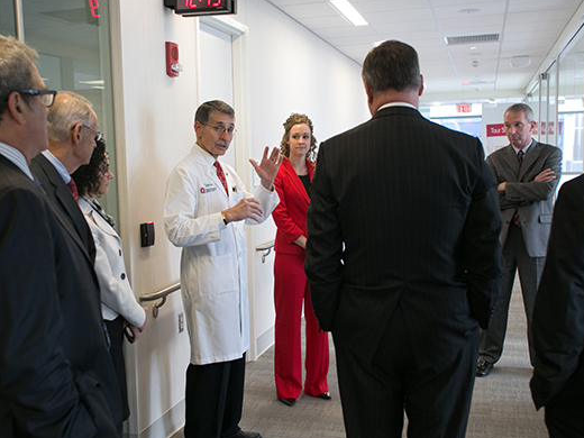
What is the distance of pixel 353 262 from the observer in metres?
1.67

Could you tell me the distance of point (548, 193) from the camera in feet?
11.1

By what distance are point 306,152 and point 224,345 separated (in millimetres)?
1473

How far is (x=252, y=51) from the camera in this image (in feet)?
14.3

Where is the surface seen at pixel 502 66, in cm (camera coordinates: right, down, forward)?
(407, -294, 980)

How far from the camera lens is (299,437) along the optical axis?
2.95 metres

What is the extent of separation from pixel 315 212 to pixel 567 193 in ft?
2.49

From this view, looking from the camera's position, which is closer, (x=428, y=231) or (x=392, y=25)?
(x=428, y=231)

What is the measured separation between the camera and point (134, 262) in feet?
8.81

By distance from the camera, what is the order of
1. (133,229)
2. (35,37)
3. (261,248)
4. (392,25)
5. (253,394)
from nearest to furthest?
(35,37)
(133,229)
(253,394)
(261,248)
(392,25)

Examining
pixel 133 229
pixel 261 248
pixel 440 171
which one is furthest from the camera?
pixel 261 248

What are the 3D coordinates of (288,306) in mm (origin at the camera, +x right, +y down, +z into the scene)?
(-26, 577, 3380)

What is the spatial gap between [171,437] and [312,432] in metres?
0.83

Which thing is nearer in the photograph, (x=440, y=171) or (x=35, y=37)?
(x=440, y=171)

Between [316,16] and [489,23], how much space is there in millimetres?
2296

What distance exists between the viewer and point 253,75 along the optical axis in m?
4.38

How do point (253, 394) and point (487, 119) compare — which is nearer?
point (253, 394)

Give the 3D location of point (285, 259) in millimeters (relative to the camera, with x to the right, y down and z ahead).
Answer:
(-40, 271, 3372)

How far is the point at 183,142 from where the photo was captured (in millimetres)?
3180

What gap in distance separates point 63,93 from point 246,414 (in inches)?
88.7

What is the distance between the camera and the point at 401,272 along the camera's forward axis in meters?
1.58

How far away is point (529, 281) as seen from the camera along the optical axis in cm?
349

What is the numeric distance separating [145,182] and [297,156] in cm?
109
